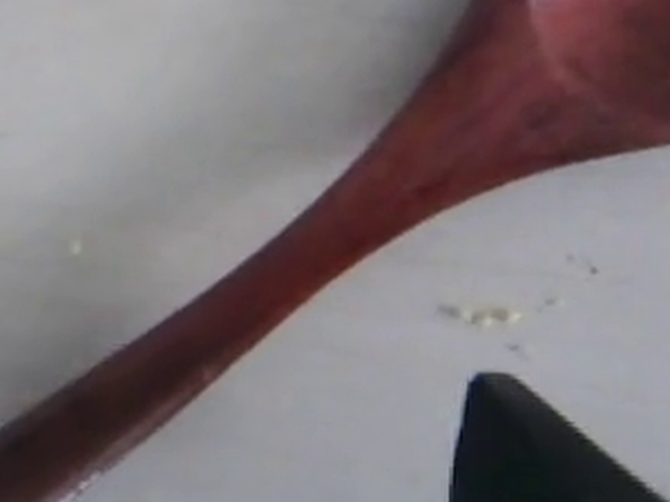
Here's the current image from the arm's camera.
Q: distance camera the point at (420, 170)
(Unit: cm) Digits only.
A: 12.9
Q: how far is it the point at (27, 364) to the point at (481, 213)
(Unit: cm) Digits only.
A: 6.2
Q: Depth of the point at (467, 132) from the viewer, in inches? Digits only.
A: 5.0
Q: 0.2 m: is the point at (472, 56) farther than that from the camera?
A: no
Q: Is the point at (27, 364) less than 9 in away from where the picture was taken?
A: yes
